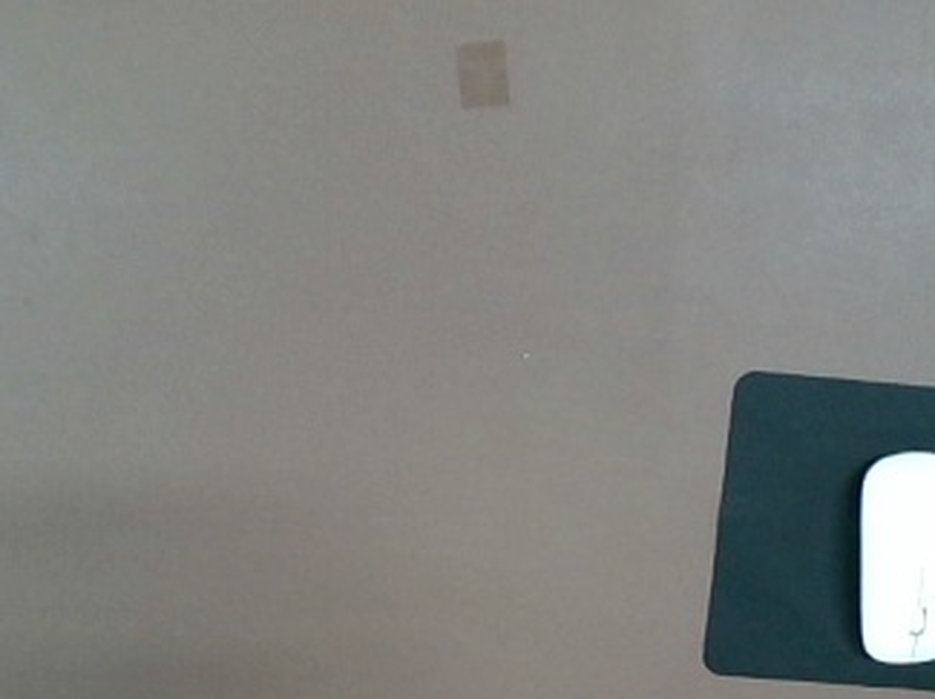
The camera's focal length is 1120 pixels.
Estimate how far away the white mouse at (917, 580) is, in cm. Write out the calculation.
Physical size ≈ 10.9 cm
Edge pixels: (917, 453), (917, 663)
Size in pixels = 663 - 453 = 210 px
Distance = focal length × physical size / size in pixels = 1120 × 10.9 / 210 = 58.1 cm
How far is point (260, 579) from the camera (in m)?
0.583
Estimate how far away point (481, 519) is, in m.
0.580
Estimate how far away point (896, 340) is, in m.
0.567
